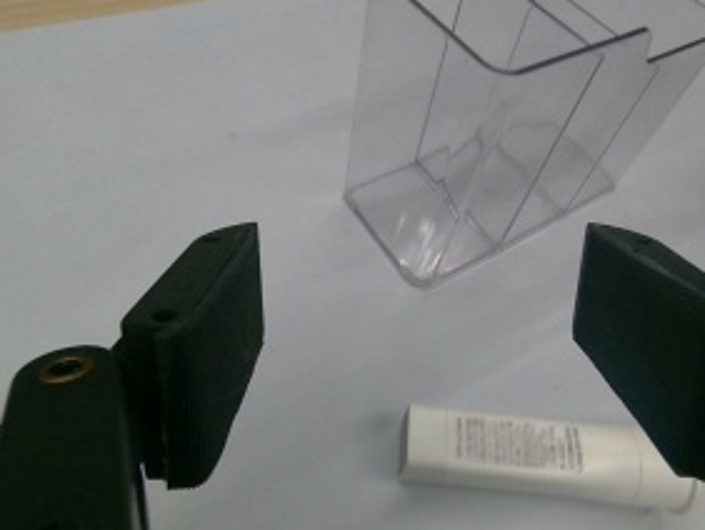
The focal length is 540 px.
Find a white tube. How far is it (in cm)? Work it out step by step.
Location: (541, 453)
Opposite edges: (548, 493), (556, 421)
Apparent size = √((556 − 548)² + (493 − 421)²) = 72 px
Actual size ≈ 2.2 cm
Depth = focal length × actual size / apparent size = 540 × 2.2 / 72 = 16.5 cm
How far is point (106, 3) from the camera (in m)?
0.32
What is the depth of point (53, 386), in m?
0.07
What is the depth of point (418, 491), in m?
0.17
